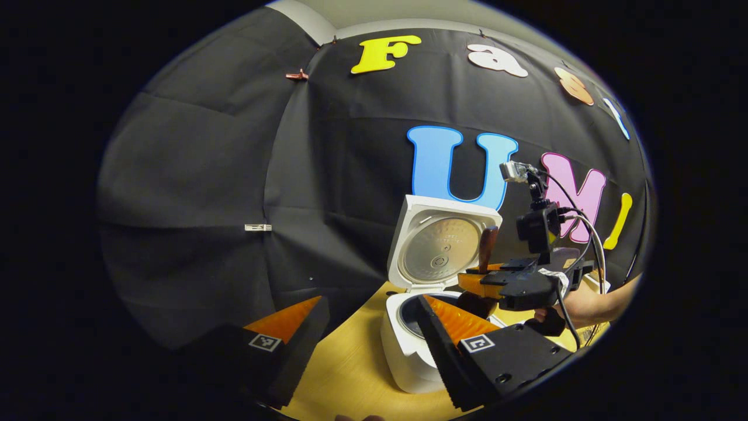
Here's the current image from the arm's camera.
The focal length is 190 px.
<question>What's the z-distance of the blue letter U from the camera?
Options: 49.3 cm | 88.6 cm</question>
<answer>49.3 cm</answer>
